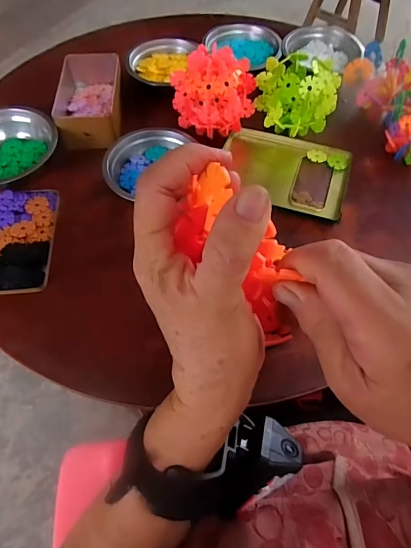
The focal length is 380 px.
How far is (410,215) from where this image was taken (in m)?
0.536

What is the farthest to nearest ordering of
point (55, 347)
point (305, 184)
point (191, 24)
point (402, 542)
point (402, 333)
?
point (191, 24), point (305, 184), point (55, 347), point (402, 542), point (402, 333)

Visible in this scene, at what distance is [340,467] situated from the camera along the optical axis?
0.951ft

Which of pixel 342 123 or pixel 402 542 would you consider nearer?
pixel 402 542

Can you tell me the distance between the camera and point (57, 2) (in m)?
1.726

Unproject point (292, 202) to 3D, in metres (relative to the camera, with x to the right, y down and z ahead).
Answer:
(0.125, -0.103, 0.553)

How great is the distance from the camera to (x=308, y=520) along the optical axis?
0.753 feet

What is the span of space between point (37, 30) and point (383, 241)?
173.2 cm

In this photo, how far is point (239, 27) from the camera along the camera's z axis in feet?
2.256

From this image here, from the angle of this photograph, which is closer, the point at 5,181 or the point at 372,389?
the point at 372,389

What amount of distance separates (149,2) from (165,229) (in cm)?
204.2

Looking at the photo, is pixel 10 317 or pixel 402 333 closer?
pixel 402 333

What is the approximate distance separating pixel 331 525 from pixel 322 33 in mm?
749

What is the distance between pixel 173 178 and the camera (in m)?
0.177

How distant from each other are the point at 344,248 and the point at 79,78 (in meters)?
0.681

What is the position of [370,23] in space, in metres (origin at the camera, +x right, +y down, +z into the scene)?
(0.662, -1.005, 1.532)

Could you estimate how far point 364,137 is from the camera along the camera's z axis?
0.619m

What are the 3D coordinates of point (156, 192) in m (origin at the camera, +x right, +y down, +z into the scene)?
(-0.022, -0.038, 0.176)

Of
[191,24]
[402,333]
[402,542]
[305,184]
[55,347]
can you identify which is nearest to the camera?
[402,333]

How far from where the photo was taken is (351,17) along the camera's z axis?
4.480 ft

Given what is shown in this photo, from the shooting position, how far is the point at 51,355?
0.444 meters

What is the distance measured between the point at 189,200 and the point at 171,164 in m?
0.021

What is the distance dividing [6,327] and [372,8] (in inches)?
69.58
